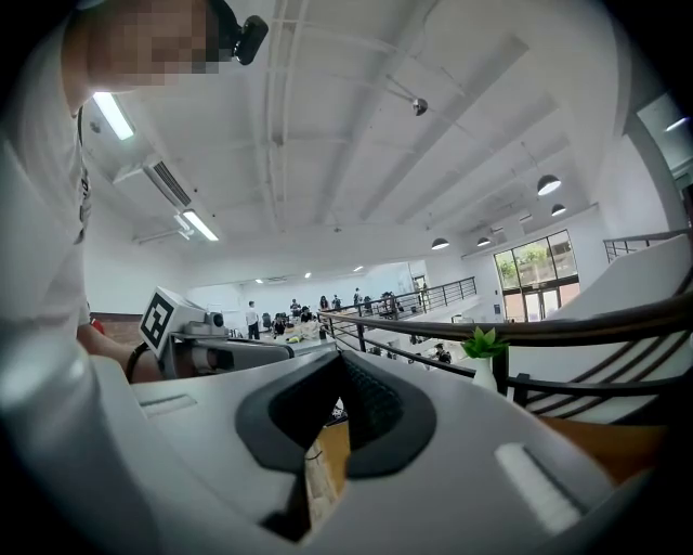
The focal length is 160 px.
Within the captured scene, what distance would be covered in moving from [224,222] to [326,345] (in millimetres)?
3860

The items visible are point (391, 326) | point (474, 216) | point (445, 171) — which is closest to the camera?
point (391, 326)

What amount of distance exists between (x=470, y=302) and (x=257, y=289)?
356.98 inches

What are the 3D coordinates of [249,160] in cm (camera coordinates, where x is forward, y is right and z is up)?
(218.4, -153.4, 183.7)

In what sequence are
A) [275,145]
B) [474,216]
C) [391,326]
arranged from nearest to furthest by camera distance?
1. [391,326]
2. [275,145]
3. [474,216]

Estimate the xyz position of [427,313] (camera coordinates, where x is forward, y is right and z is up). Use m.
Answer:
(5.479, 3.087, -1.522)

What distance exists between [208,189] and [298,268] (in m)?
3.053

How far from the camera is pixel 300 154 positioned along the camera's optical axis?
8.158ft

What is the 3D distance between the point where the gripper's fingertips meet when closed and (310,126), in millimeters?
3005

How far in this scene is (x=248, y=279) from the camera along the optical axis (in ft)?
14.280

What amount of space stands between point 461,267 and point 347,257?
17.848ft

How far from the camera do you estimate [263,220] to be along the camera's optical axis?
13.226 ft

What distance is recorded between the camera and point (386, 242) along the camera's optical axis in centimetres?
558.1

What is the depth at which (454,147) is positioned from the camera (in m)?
2.636

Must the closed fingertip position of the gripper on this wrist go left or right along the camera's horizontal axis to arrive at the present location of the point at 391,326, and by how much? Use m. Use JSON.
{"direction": "right", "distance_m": 0.386}

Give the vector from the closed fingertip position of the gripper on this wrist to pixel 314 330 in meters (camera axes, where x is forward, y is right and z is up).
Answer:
(2.296, -0.420, -0.834)

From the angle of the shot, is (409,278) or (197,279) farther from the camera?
(409,278)

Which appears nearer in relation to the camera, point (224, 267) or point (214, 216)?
point (214, 216)

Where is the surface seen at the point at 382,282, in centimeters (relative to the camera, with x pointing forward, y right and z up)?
(650.0, 163.1, -41.6)

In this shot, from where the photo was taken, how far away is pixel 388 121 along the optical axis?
7.027 ft

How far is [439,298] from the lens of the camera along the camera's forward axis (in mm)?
6032

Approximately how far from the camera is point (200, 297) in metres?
4.384

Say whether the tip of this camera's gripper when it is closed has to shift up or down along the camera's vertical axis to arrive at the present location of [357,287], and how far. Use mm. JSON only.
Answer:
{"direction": "down", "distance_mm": 578}

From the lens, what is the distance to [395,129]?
2.305 metres

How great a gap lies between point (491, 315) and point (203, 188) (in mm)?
10585

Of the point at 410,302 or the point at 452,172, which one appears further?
the point at 410,302

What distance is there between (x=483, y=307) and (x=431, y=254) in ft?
12.516
